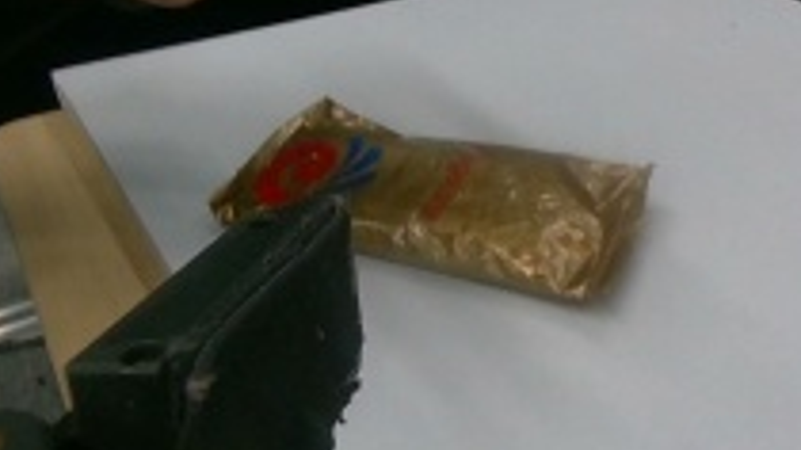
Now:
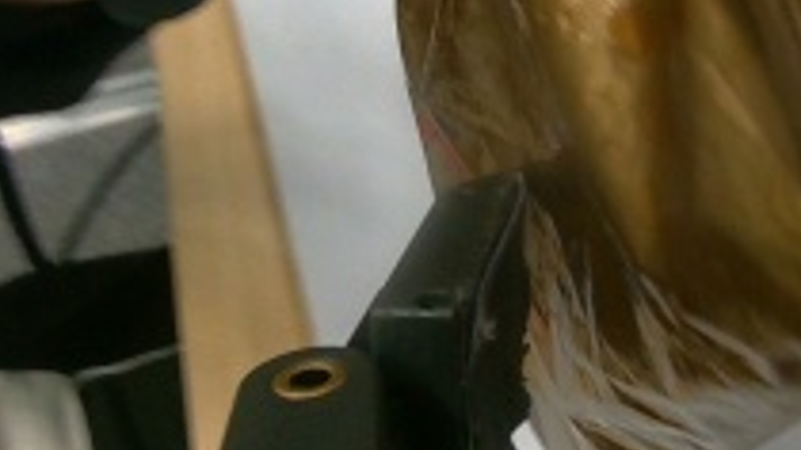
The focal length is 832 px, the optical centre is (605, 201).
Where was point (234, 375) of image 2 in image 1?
hidden
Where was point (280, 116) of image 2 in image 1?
[159, 220]
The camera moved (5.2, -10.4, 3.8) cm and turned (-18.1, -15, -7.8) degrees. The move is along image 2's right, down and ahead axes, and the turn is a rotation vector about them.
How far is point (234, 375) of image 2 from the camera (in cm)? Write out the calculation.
Match in image 1: hidden, so can't triangulate
Depth by eye ≈ 31.2 cm
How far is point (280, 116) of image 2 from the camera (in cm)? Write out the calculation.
Match in image 1: (159, 220)
Lens distortion: small
Corrected for the turn = (159, 220) rotated by (18.1, 15, 7.8) degrees = (414, -84)
Disparity in y = -84 − 116 = -200 px
Pixels from centre = -84 − 201 = -285 px
Depth = (focal length × move down − pixels from centre × move ahead) / disparity = (832 × (-10.4) − (-285) × 3.8) / (-200) = (-8652.8 − (-1083)) / (-200) = -7569.8 / (-200) = 37.8 cm
